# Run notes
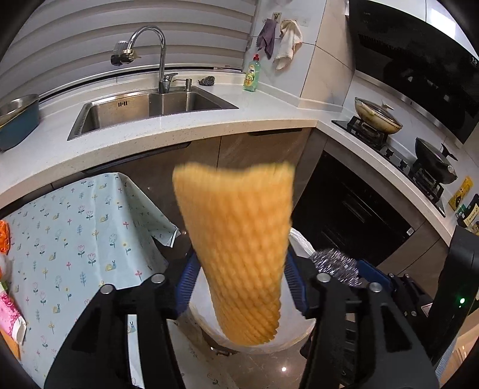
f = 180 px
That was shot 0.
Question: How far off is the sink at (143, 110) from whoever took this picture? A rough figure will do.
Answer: Looks like 72 centimeters.

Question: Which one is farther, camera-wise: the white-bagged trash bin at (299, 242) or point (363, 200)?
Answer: Point (363, 200), it's more distant.

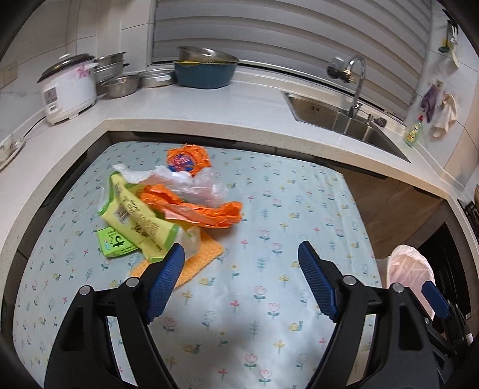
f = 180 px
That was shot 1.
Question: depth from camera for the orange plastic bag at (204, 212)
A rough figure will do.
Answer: It's 22 centimeters away.

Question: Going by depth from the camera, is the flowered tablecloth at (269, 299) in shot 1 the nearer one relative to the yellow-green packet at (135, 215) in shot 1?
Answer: No

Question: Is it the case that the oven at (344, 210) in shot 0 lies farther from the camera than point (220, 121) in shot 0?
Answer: Yes

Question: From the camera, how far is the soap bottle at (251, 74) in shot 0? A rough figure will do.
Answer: That's 84 centimeters.

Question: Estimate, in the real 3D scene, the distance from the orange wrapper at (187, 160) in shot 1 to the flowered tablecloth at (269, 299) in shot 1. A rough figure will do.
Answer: That's roughly 31 centimeters.

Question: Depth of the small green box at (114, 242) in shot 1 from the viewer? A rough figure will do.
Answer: The depth is 22 centimeters.

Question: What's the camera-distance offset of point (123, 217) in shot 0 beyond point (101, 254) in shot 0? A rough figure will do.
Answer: Point (123, 217) in shot 0 is 6 centimeters farther back.

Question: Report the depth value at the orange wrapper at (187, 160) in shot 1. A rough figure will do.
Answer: The orange wrapper at (187, 160) in shot 1 sits about 38 centimeters away.

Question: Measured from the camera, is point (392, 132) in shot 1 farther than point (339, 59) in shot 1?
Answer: Yes

